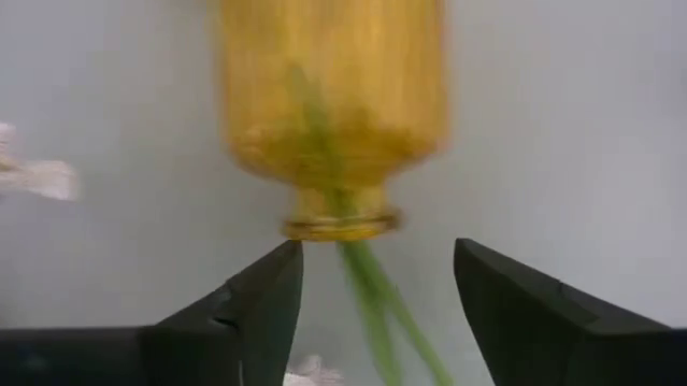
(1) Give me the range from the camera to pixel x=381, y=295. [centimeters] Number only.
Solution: 13.3
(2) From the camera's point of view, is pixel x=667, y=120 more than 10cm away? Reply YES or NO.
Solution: YES.
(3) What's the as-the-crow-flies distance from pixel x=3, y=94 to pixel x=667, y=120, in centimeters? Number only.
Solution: 24.7
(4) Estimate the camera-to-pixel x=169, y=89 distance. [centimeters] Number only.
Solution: 12.0
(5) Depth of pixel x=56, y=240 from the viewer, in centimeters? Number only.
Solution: 11.9
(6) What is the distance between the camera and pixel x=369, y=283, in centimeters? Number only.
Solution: 13.2
